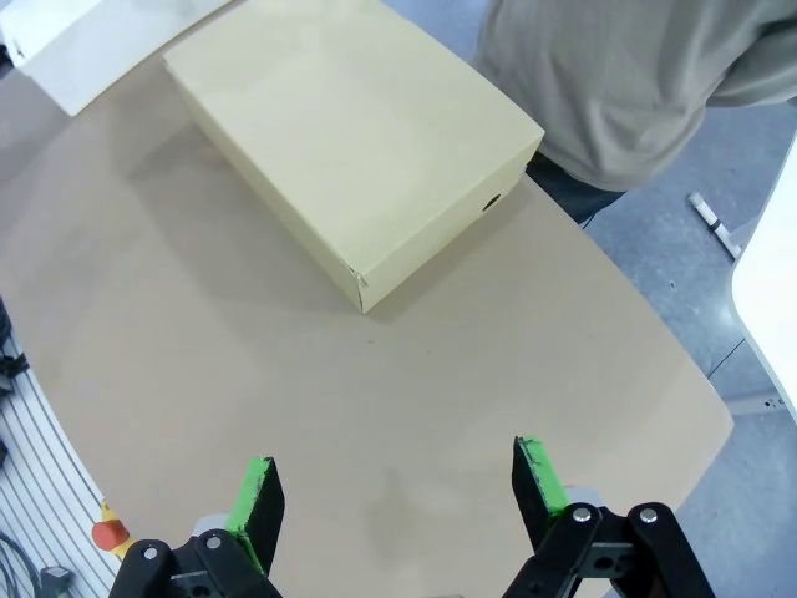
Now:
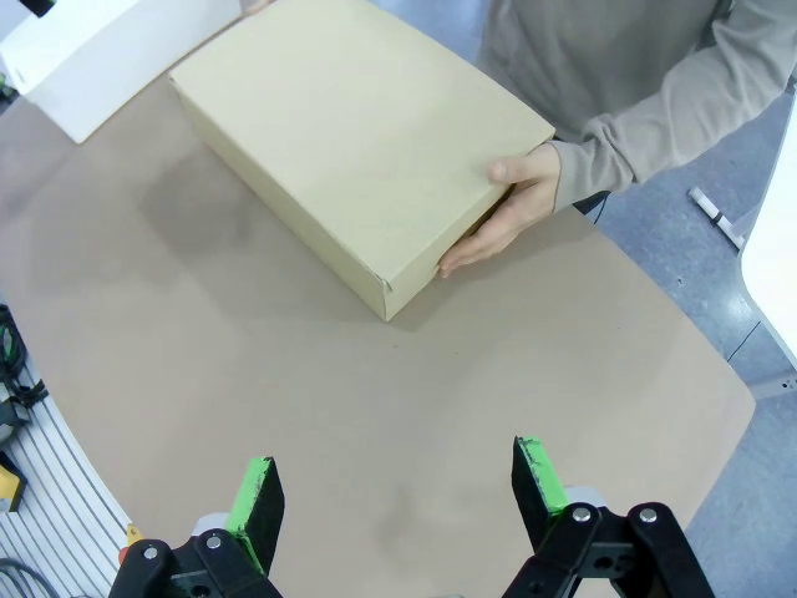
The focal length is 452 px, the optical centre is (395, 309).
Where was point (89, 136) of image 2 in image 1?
[82, 109]
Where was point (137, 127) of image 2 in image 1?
[131, 103]
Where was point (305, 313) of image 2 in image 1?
[284, 301]
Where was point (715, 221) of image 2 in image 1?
[713, 228]
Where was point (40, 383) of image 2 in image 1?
[22, 355]
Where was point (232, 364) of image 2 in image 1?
[209, 348]
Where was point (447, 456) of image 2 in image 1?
[416, 454]
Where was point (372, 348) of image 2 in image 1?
[349, 340]
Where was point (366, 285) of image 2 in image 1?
[344, 279]
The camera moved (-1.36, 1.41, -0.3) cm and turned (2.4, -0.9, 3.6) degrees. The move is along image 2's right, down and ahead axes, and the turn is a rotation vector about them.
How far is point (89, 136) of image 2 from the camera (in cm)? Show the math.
Same point in image 1: (82, 109)
Lens distortion: too large to triangulate
Depth by eye: about 52.7 cm
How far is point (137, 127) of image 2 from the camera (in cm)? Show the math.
Same point in image 1: (131, 103)
Lens distortion: too large to triangulate
Depth by eye: about 52.7 cm
